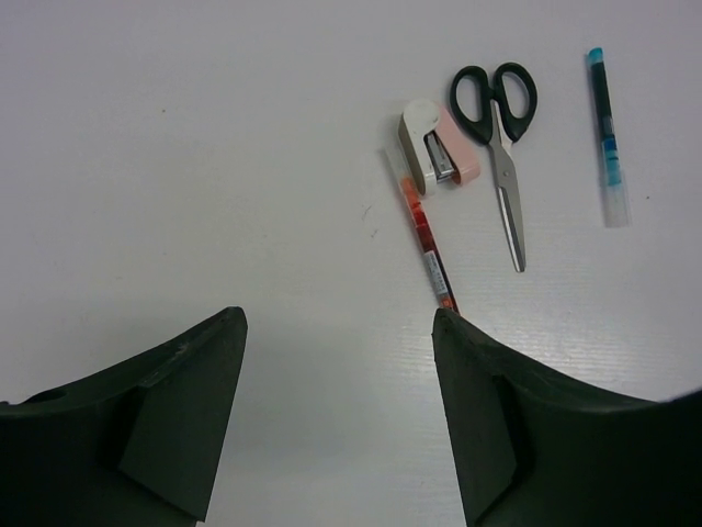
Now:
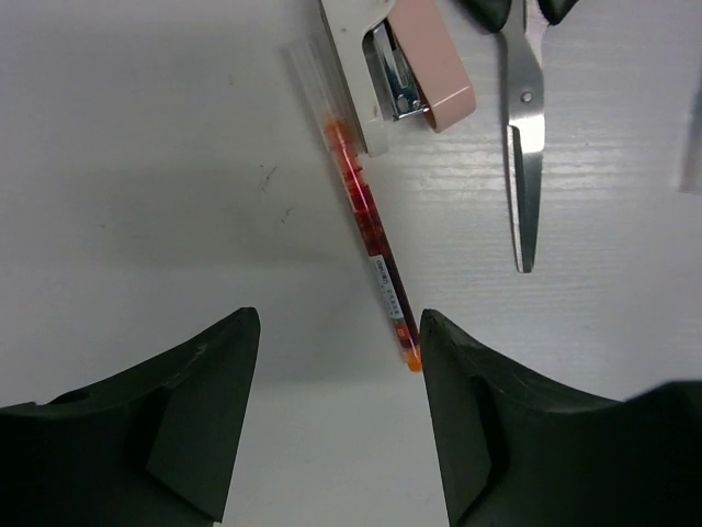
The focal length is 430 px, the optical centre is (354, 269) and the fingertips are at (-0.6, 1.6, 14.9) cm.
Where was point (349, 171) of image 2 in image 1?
[414, 203]
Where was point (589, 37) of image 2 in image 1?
[534, 149]
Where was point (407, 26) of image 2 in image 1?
[445, 134]
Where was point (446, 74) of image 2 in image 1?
[466, 155]
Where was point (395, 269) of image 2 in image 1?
[441, 262]
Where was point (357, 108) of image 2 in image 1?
[421, 166]
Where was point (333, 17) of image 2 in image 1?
[409, 125]
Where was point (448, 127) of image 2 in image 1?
[467, 183]
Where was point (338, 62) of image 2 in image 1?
[411, 147]
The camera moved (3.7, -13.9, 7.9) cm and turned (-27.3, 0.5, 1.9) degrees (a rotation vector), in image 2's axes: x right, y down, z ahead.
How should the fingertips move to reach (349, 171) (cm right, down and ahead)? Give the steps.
Same point in image 1: (414, 203)
Lens distortion: small
Without the rotation = (414, 203) rotated by (27.3, -0.5, -1.9) degrees = (416, -46)
Disparity in y = -46 - 171 = -217 px
Pixels from centre = -46 - 269 = -315 px
Depth = (focal length * move down - pixels from centre * move ahead) / disparity = (430 * (-13.9) - (-315) * 7.9) / (-217) = (-5977 - (-2488.5)) / (-217) = -3488.5 / (-217) = 16.1 cm
Right of the camera = (x - centre x) * depth / focal length = (349 - 354) * 16.1 / 430 = -0.2 cm
Down from the camera = (y - centre y) * depth / focal length = (171 - 269) * 16.1 / 430 = -3.7 cm
Offset = (right, down, depth) - fingertips = (-0.2, -3.7, 16.1) - (-0.6, 1.6, 14.9) = (0.4, -5.3, 1.2) cm
Is that point where the fingertips would close? no
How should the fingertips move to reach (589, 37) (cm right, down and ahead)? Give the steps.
Same point in image 1: (534, 149)
Lens distortion: small
Without the rotation = (534, 149) rotated by (27.3, -0.5, -1.9) degrees = (577, -138)
Disparity in y = -138 - 37 = -175 px
Pixels from centre = -138 - 269 = -407 px
Depth = (focal length * move down - pixels from centre * move ahead) / disparity = (430 * (-13.9) - (-407) * 7.9) / (-175) = (-5977 - (-3215.3)) / (-175) = -2761.7 / (-175) = 15.8 cm
Right of the camera: about 8.8 cm
Down from the camera: about -8.6 cm
Offset = (right, down, depth) - fingertips = (8.8, -8.6, 15.8) - (-0.6, 1.6, 14.9) = (9.4, -10.2, 0.9) cm
Is that point where the fingertips would close? no
